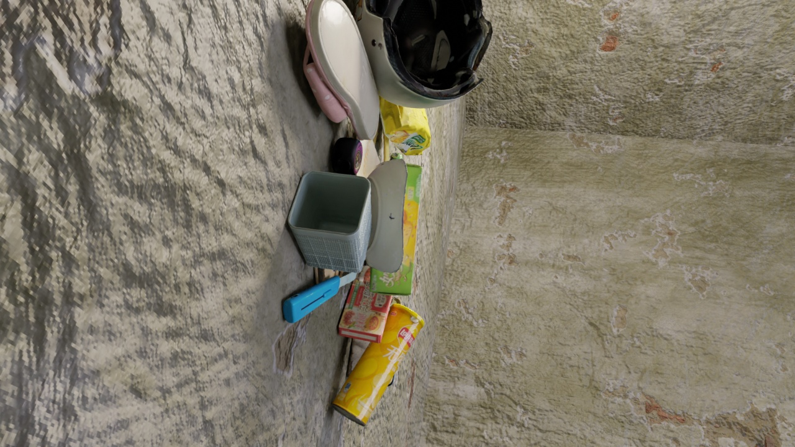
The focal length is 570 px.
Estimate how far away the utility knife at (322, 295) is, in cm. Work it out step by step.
Opposite edges: (285, 320), (356, 272)
Actual span across the line of sight ≈ 12.0 cm
Apparent span = sqrt((356 - 285)^2 + (320 - 272)^2) = 86 px
Distance = focal length * actual span / apparent span = 570 * 12.0 / 86 = 79.5 cm
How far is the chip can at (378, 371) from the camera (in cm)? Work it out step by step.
Opposite edges: (412, 310), (346, 417)
Actual span across the line of sight ≈ 22.5 cm
Apparent span = sqrt((412 - 346)^2 + (417 - 310)^2) = 126 px
Distance = focal length * actual span / apparent span = 570 * 22.5 / 126 = 101.8 cm
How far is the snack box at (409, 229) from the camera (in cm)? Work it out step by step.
Opposite edges: (407, 163), (393, 295)
Actual span across the line of sight ≈ 22.5 cm
Apparent span = sqrt((407 - 393)^2 + (295 - 163)^2) = 133 px
Distance = focal length * actual span / apparent span = 570 * 22.5 / 133 = 96.4 cm
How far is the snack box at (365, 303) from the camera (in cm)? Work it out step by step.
Opposite edges: (369, 267), (349, 337)
Actual span across the line of sight ≈ 13.1 cm
Apparent span = sqrt((369 - 349)^2 + (337 - 267)^2) = 73 px
Distance = focal length * actual span / apparent span = 570 * 13.1 / 73 = 102.3 cm
